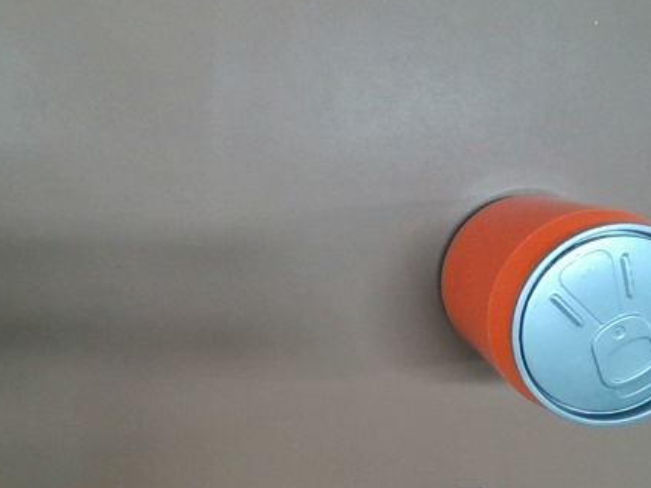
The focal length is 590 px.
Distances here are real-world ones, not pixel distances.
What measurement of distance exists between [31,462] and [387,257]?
47.9 cm

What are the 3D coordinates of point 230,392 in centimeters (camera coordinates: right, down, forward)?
(-10.9, 17.1, 66.4)

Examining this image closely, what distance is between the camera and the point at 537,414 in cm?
68.0

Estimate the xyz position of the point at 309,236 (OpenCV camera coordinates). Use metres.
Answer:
(-0.017, -0.008, 0.640)

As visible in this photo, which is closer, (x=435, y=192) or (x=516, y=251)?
(x=516, y=251)

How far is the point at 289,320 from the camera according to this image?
2.143ft

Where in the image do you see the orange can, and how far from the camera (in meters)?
(580,324), 0.448 meters

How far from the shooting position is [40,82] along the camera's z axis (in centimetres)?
60.8

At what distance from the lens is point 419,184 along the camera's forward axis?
63.6 centimetres

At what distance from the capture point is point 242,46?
2.000ft

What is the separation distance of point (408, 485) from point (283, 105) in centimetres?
46.1

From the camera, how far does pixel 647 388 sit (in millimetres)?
459

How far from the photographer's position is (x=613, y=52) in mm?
622

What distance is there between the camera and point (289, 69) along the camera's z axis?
614 millimetres

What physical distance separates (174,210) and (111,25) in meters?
0.194

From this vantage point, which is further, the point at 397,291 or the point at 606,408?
the point at 397,291

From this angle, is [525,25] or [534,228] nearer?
[534,228]

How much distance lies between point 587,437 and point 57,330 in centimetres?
62.8
